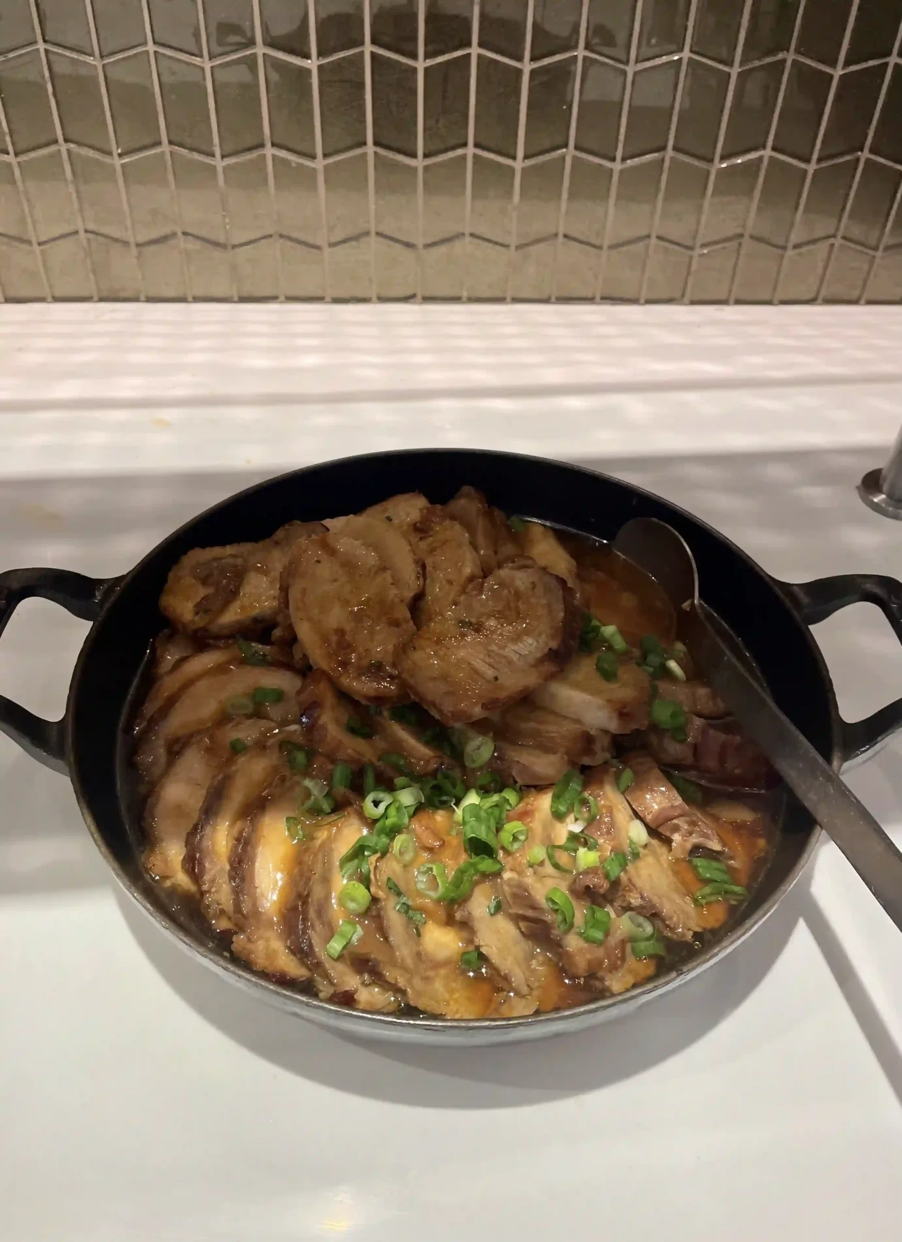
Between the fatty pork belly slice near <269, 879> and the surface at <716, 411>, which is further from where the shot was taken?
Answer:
The surface at <716, 411>
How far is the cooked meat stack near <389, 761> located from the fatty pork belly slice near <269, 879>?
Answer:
Around 2.7 in
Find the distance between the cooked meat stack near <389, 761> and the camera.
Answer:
Around 18.7 in
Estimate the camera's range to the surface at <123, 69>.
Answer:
Around 24.8 in
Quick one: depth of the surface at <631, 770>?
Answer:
Around 18.9 in
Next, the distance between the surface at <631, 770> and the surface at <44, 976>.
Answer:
Around 9.8 in
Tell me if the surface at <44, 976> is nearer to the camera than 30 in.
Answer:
Yes
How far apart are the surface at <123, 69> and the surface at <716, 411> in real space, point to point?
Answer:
Around 15.2 in
